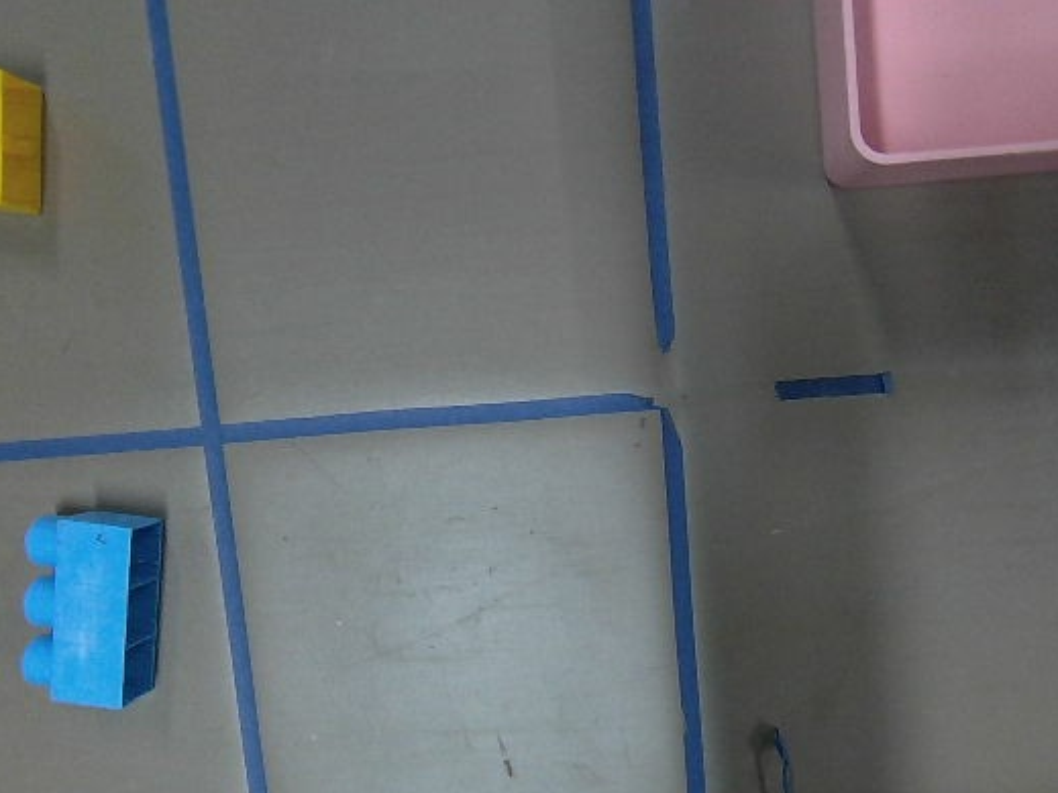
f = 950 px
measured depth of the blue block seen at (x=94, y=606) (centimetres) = 47.5
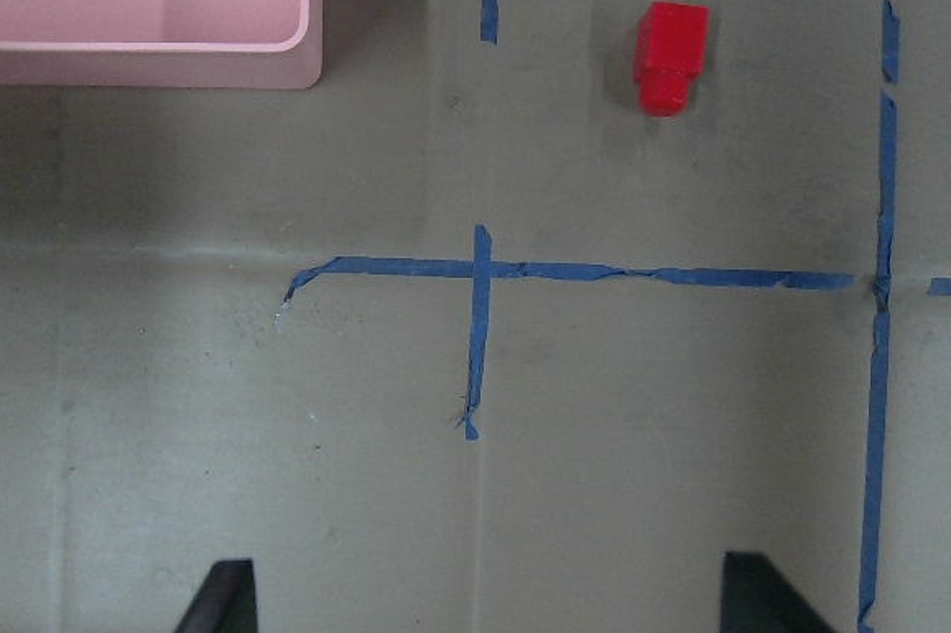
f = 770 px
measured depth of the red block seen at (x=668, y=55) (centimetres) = 42.1
